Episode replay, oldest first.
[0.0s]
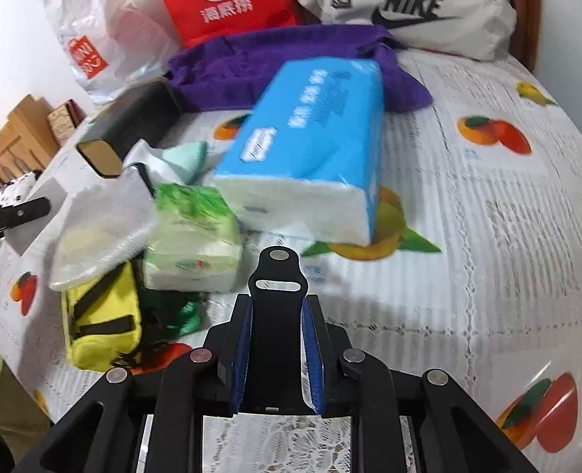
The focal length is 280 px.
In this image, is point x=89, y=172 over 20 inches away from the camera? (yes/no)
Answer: no
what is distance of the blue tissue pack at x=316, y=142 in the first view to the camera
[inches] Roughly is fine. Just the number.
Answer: 6
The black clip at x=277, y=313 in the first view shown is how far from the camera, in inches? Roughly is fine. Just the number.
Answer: 4
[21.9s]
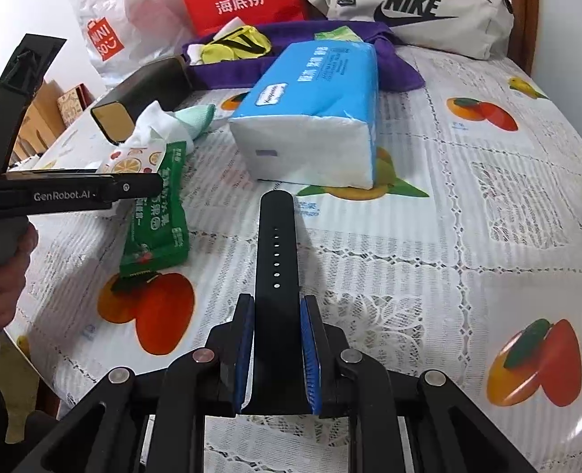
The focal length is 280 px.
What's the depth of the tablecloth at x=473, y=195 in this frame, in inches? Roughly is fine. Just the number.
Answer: 6
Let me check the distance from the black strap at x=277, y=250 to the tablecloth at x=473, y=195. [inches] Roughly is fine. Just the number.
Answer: 6
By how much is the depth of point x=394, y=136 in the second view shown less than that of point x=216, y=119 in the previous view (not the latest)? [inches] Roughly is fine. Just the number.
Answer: 3
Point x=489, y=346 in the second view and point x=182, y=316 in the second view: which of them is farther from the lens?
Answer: point x=182, y=316 in the second view
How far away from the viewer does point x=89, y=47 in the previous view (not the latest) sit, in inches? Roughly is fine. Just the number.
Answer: 13
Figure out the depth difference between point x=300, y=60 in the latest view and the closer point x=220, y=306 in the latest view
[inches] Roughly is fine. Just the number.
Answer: 2
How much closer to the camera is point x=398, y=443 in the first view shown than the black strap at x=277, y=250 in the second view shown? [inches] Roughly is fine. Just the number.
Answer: 4
